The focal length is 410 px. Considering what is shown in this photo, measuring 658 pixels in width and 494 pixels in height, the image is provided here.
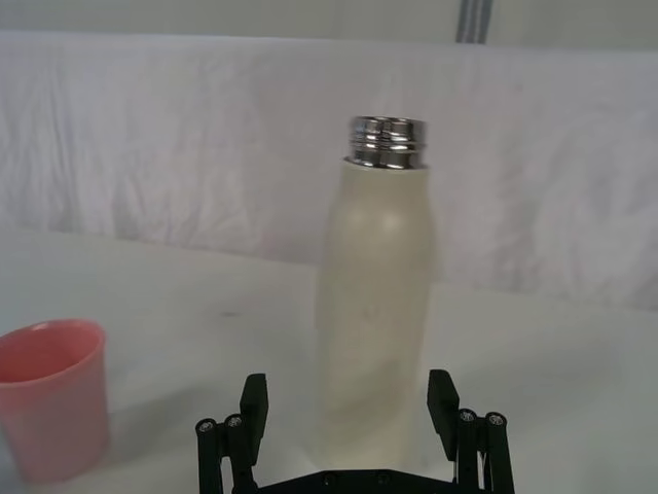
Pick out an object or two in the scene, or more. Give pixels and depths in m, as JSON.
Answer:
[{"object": "thermos", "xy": [376, 309], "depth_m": 0.212}, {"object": "pink cup lid", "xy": [49, 397], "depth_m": 0.228}]

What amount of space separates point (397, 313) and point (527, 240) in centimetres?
43.9

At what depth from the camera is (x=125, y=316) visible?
44.1cm

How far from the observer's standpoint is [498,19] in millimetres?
695

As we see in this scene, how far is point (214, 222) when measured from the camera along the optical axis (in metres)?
0.674

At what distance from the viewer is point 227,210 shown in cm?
66.0

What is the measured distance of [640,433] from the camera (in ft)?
1.034

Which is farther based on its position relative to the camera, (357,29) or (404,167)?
(357,29)

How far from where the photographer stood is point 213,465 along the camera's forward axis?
13.7 cm

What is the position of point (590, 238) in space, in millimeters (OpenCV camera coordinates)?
(359, -21, 559)

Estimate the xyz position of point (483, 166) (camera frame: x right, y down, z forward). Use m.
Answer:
(0.207, -0.120, 0.555)

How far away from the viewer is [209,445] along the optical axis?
0.467ft

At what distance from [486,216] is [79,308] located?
0.532m

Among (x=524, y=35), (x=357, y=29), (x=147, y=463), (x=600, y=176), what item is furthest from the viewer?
(x=357, y=29)

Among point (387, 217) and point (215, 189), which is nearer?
point (387, 217)

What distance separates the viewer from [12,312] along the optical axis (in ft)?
1.432

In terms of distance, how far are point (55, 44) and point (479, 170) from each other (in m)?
0.676

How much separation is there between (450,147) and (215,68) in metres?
0.358
